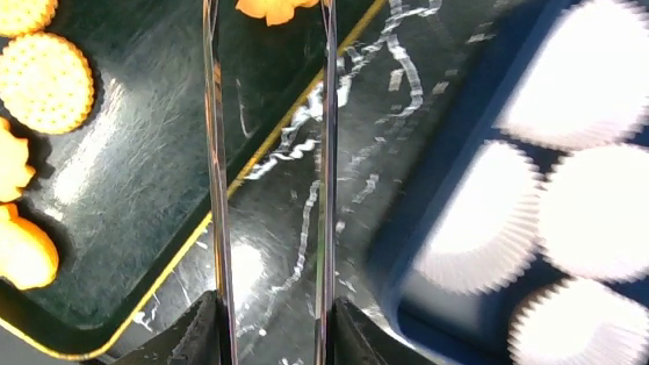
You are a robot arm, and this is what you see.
If you pull the orange cookie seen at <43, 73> toward the centre of the photo, on which side of it are you, left or right? Answer: right
Which side edge of the image is the orange cookie not close to, right or left? Answer: right
The black gold-rimmed tray seen at <119, 190> gets reached by a sideways scan starting at the image centre if the scan goes which way, left or right? Answer: left
